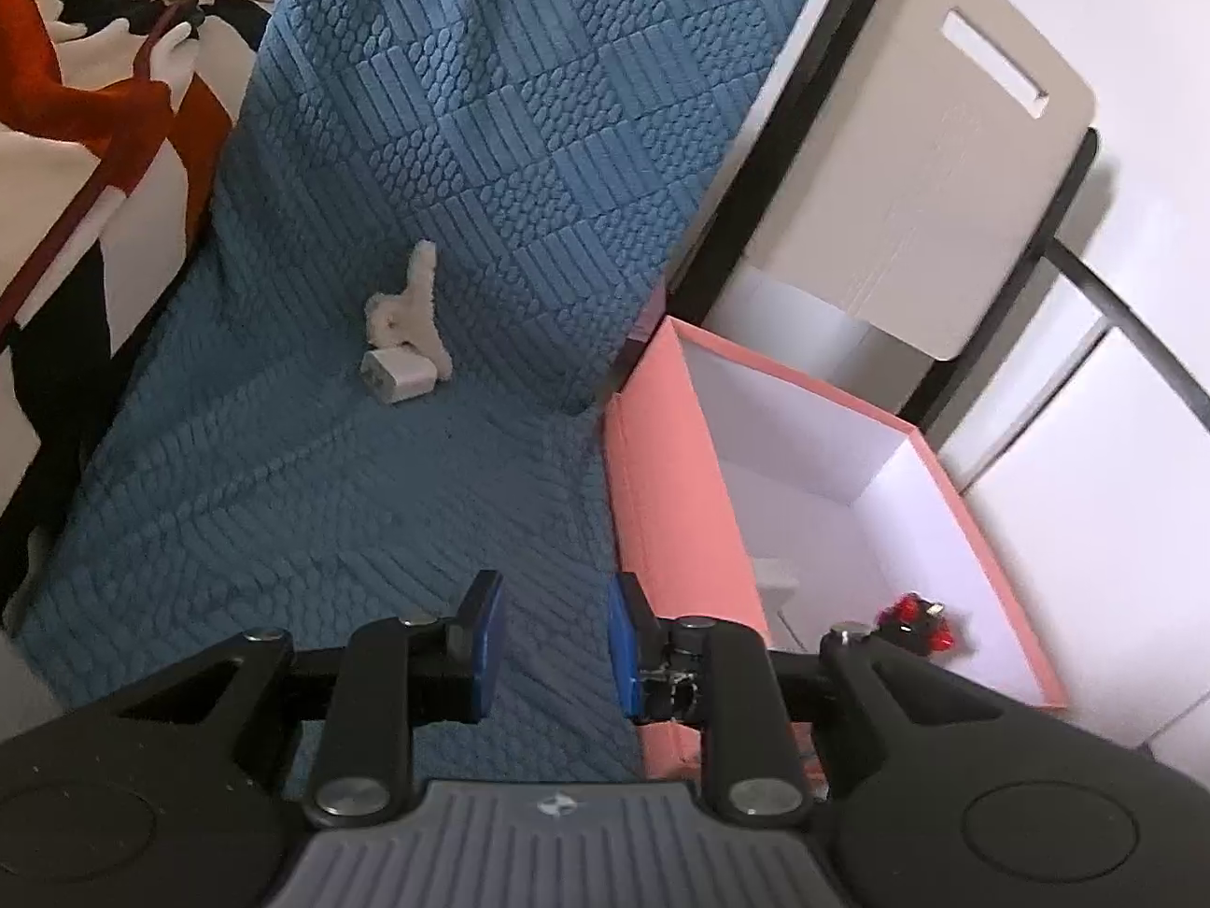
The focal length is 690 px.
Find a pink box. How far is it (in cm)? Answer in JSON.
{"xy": [797, 494], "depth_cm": 67.2}
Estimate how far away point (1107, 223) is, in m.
0.567
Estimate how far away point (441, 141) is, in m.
0.470
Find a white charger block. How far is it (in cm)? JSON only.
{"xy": [399, 373], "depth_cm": 51.3}
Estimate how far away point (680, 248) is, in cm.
56.5
